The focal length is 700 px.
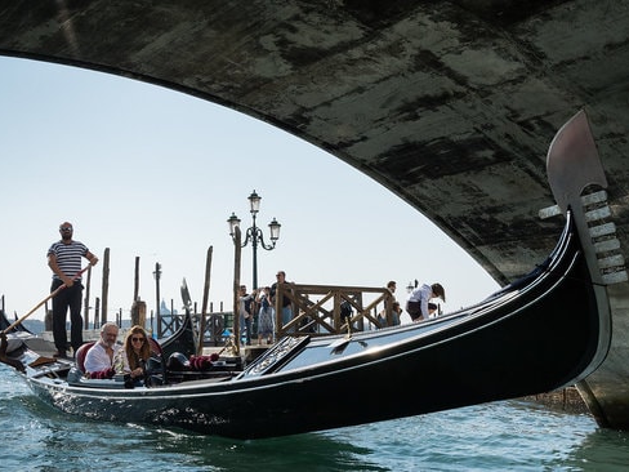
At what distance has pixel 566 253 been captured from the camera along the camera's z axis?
3.16 m

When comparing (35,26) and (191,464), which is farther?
(191,464)

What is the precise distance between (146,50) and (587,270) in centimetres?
247

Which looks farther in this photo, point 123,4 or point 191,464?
point 191,464

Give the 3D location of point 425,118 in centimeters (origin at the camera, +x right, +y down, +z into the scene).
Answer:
(68, -72, 434)

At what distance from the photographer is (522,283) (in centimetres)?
338

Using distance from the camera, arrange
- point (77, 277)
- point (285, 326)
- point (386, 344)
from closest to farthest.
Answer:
point (386, 344) → point (77, 277) → point (285, 326)

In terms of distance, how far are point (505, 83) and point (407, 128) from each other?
82 centimetres

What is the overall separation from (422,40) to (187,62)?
1311mm

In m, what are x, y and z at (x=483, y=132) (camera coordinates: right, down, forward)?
(1.04, -0.64, 4.33)

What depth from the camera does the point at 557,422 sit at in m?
6.70

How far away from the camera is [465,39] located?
351 centimetres

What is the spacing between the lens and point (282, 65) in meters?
3.95

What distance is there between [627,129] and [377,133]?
1.50 metres

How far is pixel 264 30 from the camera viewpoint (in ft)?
11.8

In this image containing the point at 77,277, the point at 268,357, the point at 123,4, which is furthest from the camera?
the point at 77,277

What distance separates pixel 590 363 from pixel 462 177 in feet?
6.43

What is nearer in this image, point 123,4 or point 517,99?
point 123,4

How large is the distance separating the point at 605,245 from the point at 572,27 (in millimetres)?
1009

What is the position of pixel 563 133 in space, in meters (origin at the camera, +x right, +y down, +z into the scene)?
(1.06, -0.44, 3.01)

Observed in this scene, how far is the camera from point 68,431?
5.69 metres

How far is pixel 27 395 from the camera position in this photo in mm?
8878

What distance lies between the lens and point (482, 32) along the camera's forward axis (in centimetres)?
342
